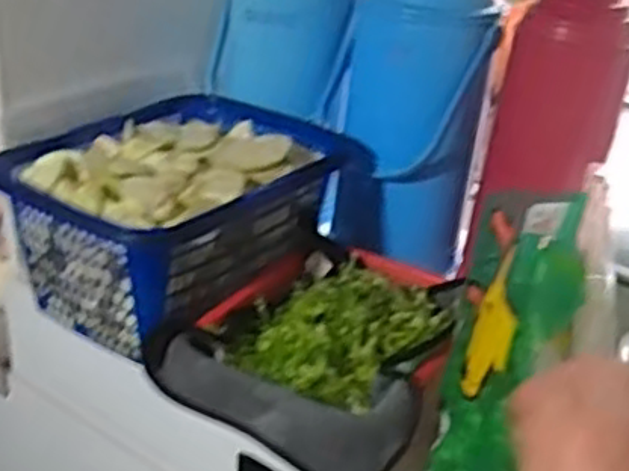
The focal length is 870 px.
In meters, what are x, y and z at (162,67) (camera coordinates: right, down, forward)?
(-0.185, -0.199, 1.064)

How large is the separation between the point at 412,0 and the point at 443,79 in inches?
3.47

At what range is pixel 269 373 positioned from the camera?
75.1 centimetres

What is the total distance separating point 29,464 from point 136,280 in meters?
0.924

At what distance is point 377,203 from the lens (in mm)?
986

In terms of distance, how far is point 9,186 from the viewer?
848mm

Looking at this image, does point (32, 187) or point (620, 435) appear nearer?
point (620, 435)

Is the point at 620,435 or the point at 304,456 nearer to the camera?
the point at 620,435

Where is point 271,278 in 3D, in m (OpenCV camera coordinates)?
(-0.045, 0.045, 0.873)

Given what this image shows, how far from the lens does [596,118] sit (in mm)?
933

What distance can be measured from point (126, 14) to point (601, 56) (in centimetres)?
50.8

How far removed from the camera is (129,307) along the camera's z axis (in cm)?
78.8

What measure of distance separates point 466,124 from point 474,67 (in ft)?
0.198

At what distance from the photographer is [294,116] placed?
104.5 centimetres

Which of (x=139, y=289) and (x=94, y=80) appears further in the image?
(x=94, y=80)

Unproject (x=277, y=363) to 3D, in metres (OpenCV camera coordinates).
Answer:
(-0.034, 0.113, 0.758)

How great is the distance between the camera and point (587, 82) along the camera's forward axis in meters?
0.925

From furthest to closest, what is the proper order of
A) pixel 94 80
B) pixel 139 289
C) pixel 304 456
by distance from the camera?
1. pixel 94 80
2. pixel 139 289
3. pixel 304 456

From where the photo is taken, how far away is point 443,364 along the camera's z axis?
2.456ft

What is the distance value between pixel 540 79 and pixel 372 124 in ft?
0.612

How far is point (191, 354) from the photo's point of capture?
2.417ft

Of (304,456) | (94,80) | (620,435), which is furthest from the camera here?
(94,80)

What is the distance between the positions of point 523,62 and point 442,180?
14.5 centimetres
